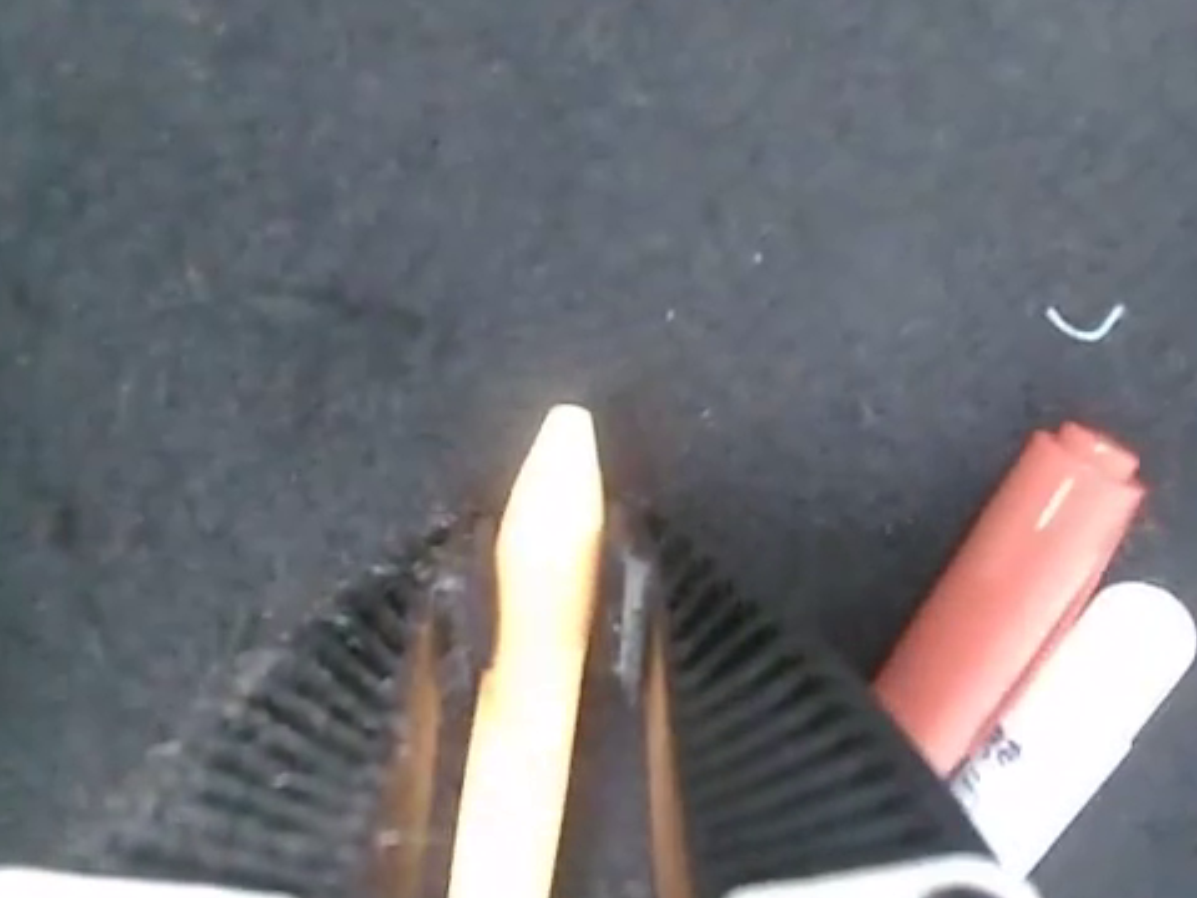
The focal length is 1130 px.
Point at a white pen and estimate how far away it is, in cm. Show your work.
Position in the image: (1100, 707)
Edge pixels: (1029, 683), (1126, 758)
Size in the image = sqrt((1126 - 1029)^2 + (758 - 683)^2) = 123 px
True size: about 1.4 cm
Depth = focal length * true size / size in the image = 1130 * 1.4 / 123 = 12.9 cm
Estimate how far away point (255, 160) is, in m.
0.104
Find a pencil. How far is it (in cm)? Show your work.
Position in the image: (517, 762)
Edge pixels: (477, 703), (576, 717)
Size in the image = sqrt((576 - 477)^2 + (717 - 703)^2) = 100 px
True size: about 1.1 cm
Depth = focal length * true size / size in the image = 1130 * 1.1 / 100 = 12.4 cm
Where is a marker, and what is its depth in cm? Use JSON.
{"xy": [1001, 594], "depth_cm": 11.5}
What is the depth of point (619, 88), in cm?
10.2
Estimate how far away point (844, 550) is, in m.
0.120
